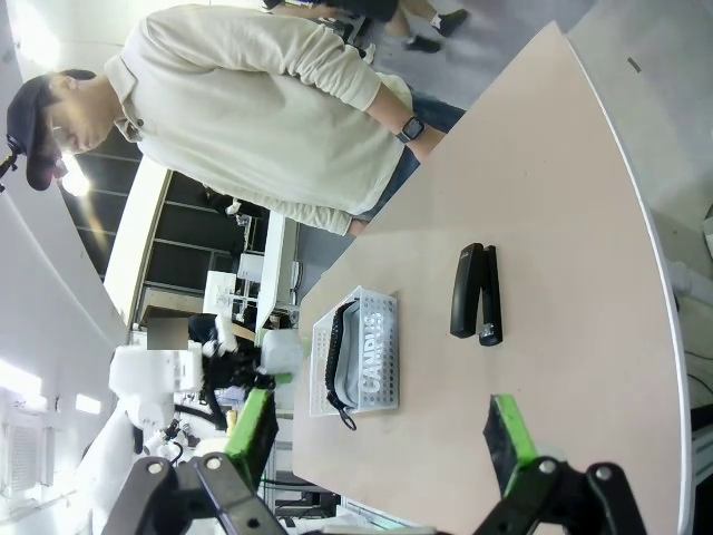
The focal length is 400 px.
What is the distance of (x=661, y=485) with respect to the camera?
8.53 inches

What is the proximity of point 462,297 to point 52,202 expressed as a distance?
3419 mm

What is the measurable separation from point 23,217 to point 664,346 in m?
3.26

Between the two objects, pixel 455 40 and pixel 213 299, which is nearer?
pixel 455 40

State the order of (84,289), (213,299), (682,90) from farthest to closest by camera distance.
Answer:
(213,299)
(84,289)
(682,90)

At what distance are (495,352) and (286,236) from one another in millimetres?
1947

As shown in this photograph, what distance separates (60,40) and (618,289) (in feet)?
16.20

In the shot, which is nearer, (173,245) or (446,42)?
(446,42)

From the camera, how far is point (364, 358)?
640 mm

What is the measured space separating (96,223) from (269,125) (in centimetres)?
641.6

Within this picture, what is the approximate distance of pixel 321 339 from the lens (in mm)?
911

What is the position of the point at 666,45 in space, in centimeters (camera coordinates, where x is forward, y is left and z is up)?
(88.2, -102.2, 76.1)

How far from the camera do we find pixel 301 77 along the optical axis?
664 millimetres

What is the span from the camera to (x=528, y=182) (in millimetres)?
433

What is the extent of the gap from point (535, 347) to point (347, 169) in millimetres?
573

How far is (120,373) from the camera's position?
62.7 centimetres

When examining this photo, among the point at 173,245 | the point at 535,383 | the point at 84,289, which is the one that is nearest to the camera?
the point at 535,383

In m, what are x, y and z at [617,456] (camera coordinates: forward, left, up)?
(0.264, -0.218, -0.151)

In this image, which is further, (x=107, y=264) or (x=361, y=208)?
(x=107, y=264)

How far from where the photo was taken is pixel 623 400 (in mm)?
275

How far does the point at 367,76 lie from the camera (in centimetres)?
65.9

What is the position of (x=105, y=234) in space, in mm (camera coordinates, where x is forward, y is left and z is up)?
(5806, 4193, 686)

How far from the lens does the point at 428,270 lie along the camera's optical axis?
622 millimetres
